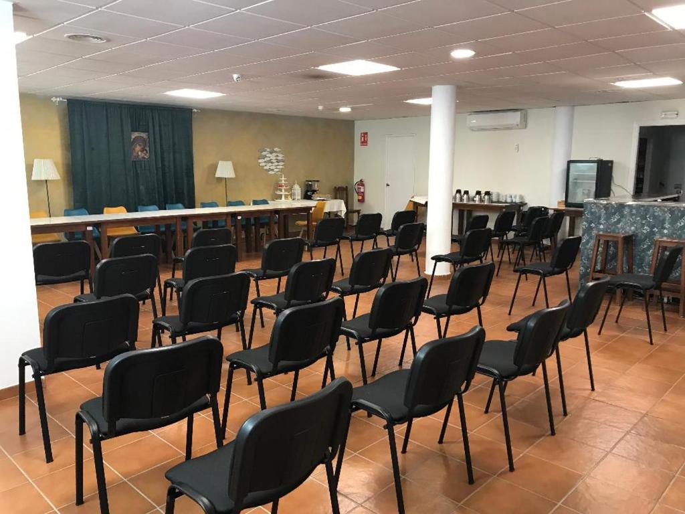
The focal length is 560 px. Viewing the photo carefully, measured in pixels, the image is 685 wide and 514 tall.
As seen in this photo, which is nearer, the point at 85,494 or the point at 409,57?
the point at 85,494

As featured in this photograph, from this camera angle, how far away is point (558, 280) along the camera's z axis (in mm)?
7789

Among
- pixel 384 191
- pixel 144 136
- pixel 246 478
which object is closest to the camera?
pixel 246 478

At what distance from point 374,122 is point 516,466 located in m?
11.6

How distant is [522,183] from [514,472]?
365 inches

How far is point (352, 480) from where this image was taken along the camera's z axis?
2.82 metres

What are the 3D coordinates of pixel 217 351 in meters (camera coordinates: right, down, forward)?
(-0.54, 0.40, 2.41)

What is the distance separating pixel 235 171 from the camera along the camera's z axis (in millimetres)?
11758

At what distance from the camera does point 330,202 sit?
11.5 meters

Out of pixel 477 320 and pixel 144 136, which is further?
pixel 144 136

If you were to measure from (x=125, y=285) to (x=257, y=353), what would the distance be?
1867 mm

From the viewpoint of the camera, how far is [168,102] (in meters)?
10.0

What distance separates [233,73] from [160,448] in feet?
16.1

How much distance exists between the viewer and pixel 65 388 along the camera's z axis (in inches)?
157

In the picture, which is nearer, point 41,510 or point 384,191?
point 41,510

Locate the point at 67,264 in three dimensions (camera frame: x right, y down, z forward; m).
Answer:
(-2.57, 0.07, 5.23)

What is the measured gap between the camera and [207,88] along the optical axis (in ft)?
26.6

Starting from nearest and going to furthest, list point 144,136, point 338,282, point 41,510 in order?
point 41,510 < point 338,282 < point 144,136

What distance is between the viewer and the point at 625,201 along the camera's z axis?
257 inches

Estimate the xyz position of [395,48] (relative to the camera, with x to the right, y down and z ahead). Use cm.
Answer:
(50, -197, 529)

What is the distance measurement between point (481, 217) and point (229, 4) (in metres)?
5.80

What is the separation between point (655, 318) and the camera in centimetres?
587

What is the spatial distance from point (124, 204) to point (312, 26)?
6.73m
